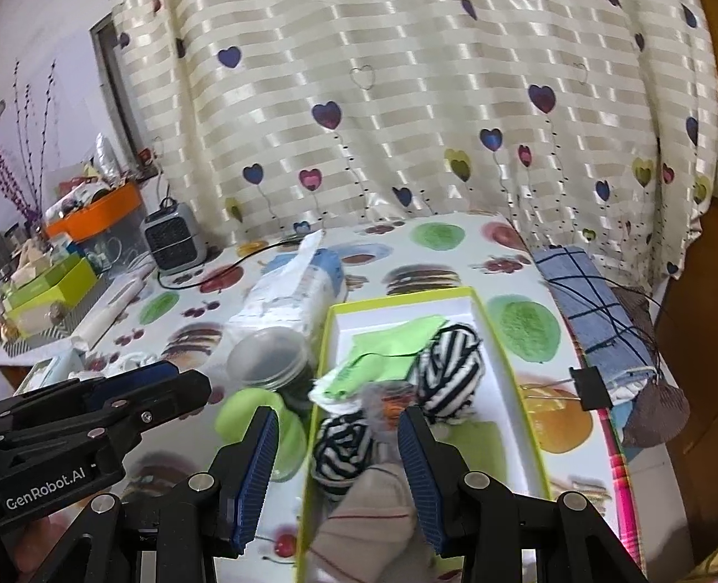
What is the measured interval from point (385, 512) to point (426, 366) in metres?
0.106

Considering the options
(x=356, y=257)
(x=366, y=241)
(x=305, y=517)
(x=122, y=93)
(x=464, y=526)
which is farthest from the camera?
(x=122, y=93)

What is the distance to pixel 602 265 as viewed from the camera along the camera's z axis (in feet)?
2.245

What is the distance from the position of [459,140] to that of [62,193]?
3.302 feet

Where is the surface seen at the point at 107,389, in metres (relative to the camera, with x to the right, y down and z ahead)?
(-0.133, 0.048, 0.139)

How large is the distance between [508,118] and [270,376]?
0.645m

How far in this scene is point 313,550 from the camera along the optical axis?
146mm

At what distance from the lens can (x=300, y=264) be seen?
0.341 metres

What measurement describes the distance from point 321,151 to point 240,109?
0.652 ft

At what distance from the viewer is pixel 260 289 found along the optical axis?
0.343m

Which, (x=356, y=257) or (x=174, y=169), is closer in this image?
(x=356, y=257)

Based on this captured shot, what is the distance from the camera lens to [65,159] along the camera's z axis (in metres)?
0.717

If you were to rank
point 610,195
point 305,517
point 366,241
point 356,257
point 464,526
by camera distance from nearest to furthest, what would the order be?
point 464,526, point 305,517, point 356,257, point 366,241, point 610,195

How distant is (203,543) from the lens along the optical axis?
0.173 ft

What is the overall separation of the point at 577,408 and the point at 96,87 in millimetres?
1189

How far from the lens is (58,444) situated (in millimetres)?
72

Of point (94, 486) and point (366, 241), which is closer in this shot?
point (94, 486)

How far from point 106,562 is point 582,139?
850 millimetres

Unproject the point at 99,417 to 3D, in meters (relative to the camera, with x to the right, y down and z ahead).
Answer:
(-0.098, 0.045, 0.094)

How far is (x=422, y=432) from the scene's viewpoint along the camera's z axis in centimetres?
9.9

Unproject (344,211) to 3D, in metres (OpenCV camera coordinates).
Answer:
(-0.031, -0.178, 0.743)

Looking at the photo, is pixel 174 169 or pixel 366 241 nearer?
pixel 366 241

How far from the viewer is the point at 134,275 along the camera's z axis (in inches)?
28.36
